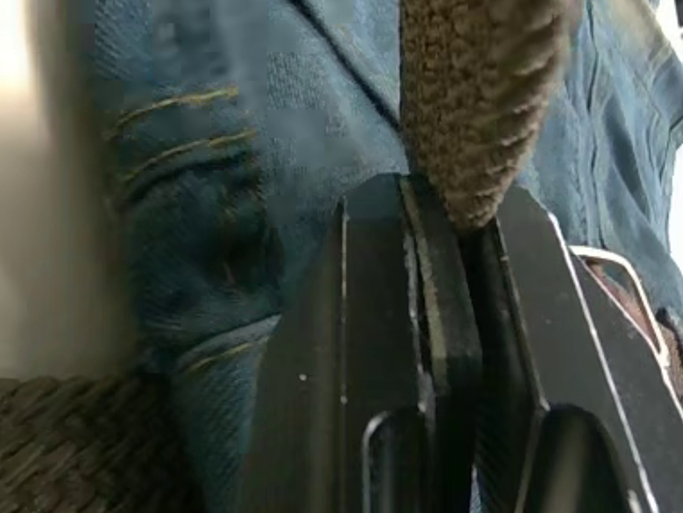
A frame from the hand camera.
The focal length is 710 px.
closer one (point column 551, row 341, point column 183, row 4)	point column 551, row 341
point column 296, row 183 camera range (cm)	12.7
nearer item, point column 517, row 112 vs point column 268, row 95	point column 517, row 112
3D distance between point column 551, row 341 and point column 85, row 149 (cm)	8.0
point column 492, row 180 z-depth (cm)	6.8
range to point column 85, row 149 (cm)	11.1
Euclidean distance point column 517, row 112 to point column 183, row 4 (cm)	8.0
